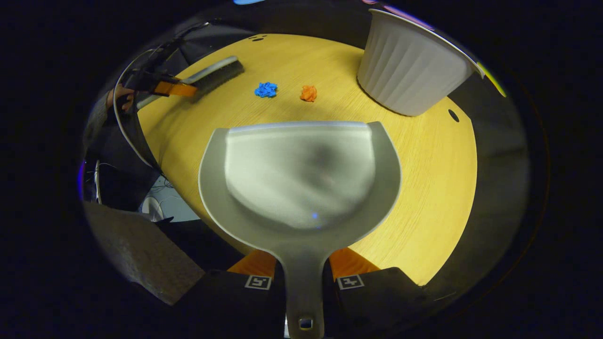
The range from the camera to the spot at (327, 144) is 17cm.
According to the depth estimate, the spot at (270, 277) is 7cm from the camera.
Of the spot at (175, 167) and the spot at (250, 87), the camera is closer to the spot at (175, 167).
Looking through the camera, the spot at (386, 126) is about 24cm away.
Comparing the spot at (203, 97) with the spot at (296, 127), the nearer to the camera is the spot at (296, 127).
